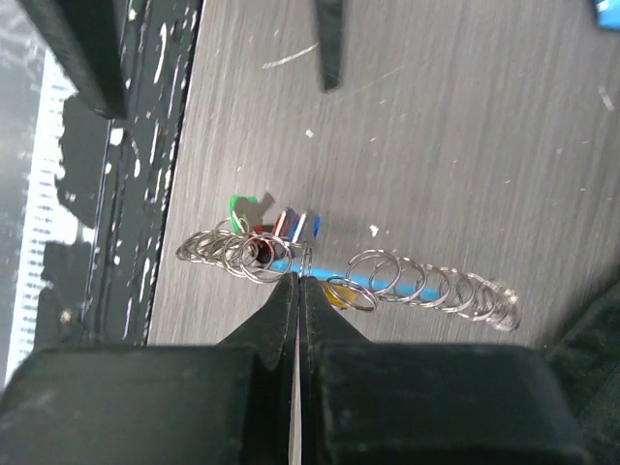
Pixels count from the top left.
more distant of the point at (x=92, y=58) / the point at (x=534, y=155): point at (x=534, y=155)
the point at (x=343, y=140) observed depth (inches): 13.7
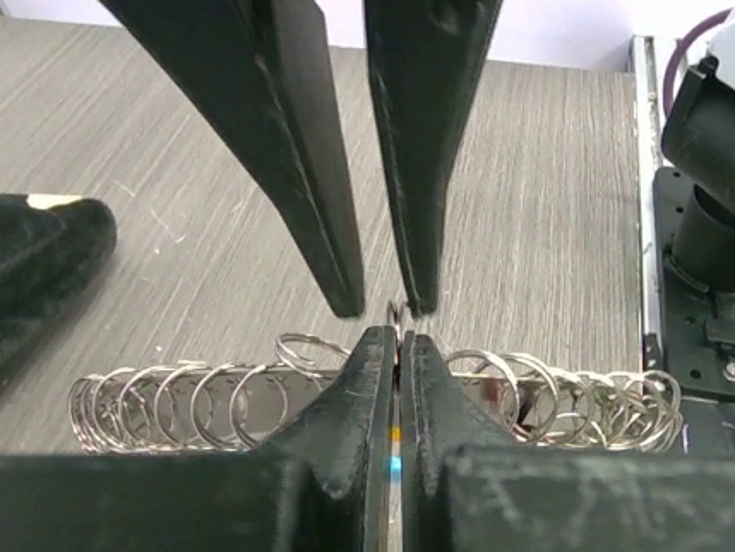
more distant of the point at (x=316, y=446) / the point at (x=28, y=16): point at (x=28, y=16)
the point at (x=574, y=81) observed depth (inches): 23.5
